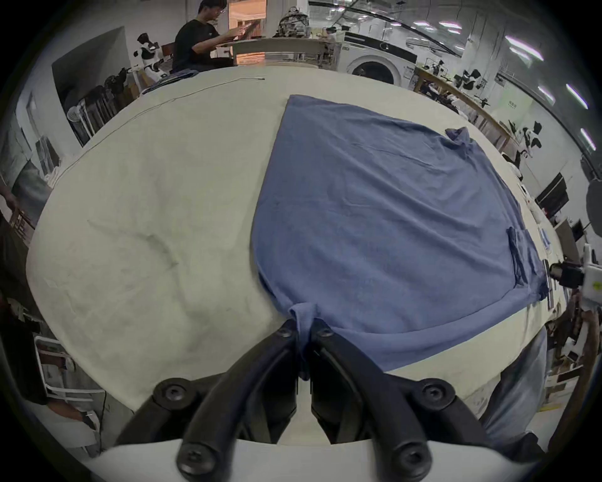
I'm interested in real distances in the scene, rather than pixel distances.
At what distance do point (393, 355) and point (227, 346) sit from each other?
0.161 meters

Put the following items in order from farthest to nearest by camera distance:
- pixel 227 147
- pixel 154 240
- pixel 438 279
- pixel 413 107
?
pixel 413 107, pixel 227 147, pixel 438 279, pixel 154 240

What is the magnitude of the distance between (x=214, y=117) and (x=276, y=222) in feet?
0.847

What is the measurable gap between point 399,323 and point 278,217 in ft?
0.544

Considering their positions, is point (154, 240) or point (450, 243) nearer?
point (154, 240)

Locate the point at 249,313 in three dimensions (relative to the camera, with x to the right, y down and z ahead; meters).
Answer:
(-0.045, 0.062, 0.142)

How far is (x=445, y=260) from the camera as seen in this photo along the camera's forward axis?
0.578ft

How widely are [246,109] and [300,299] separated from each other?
34.1cm

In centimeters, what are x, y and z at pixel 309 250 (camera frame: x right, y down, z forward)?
(0.8, 0.8, 17.0)

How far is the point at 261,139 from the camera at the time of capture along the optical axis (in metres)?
0.225

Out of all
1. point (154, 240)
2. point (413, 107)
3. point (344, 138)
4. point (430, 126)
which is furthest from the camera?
point (413, 107)

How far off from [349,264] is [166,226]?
19.2 cm

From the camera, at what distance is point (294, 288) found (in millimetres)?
154

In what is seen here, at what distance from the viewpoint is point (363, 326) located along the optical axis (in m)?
0.148

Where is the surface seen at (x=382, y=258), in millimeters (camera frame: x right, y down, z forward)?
(84, 18, 172)

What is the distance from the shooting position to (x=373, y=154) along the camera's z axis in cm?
23.8

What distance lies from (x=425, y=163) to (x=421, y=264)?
206 millimetres

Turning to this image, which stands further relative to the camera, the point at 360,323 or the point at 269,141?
the point at 269,141

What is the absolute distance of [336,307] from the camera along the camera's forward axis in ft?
0.496

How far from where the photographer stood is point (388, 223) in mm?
188

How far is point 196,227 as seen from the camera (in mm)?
157

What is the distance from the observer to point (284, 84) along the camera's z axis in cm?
36.8

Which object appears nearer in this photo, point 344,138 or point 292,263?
point 292,263
